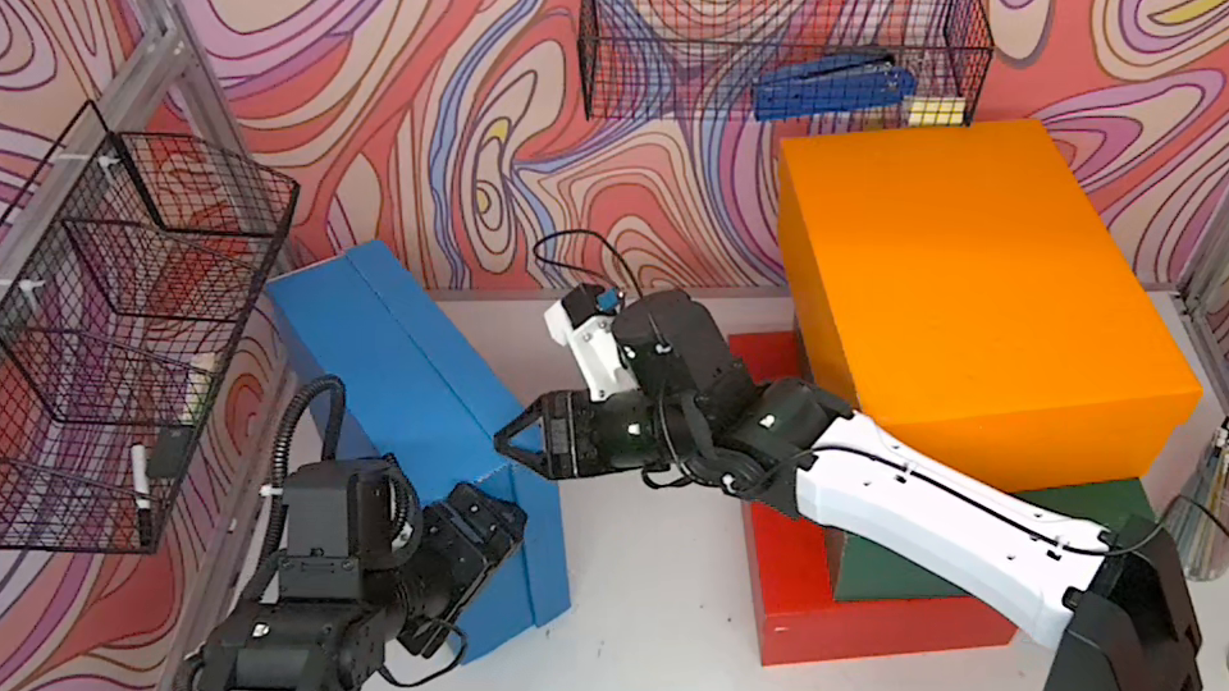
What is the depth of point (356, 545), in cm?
58.7
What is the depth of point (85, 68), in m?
0.85
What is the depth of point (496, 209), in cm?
117.1
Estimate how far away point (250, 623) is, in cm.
52.6
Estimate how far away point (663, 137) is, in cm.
109.6
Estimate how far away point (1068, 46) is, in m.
1.02
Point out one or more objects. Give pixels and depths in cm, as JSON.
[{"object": "blue stapler in basket", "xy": [798, 90], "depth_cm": 83.0}]
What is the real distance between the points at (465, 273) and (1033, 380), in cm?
80.3
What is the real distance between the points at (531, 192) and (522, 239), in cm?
7.9
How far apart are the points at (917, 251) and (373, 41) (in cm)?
62.6
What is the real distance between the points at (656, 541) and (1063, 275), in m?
0.50
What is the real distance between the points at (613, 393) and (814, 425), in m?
0.18
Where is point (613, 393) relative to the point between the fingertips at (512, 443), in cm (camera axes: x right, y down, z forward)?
8.8, -4.1, -5.5
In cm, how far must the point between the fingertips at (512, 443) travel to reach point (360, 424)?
12.6
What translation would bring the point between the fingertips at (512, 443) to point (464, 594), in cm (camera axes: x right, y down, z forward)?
-1.7, 10.4, -8.8
